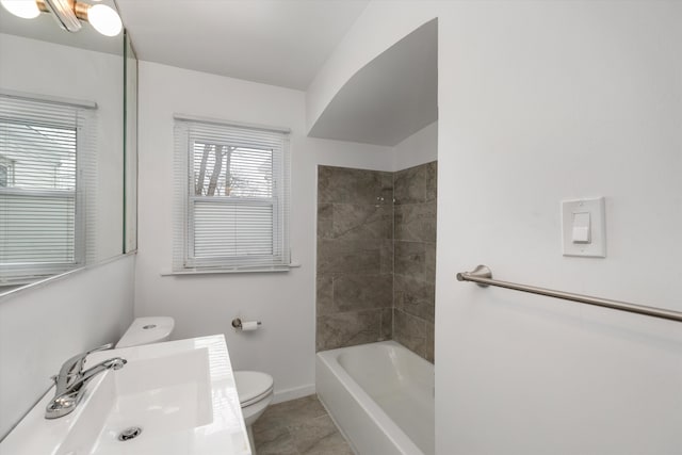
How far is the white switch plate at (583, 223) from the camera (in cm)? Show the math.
Edge pixels: (584, 198), (584, 257)
Actual size ≈ 13.0 cm
Size in the image = 257 - 198 = 59 px
Focal length ≈ 300 px
Distance = focal length * actual size / size in the image = 300 * 13.0 / 59 = 66.1 cm
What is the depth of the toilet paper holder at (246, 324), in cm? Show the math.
Edge pixels: (231, 322), (260, 326)
Actual size ≈ 21.4 cm
Size in the image = sqrt((260 - 231)^2 + (326 - 322)^2) = 29 px
Distance = focal length * actual size / size in the image = 300 * 21.4 / 29 = 221.4 cm
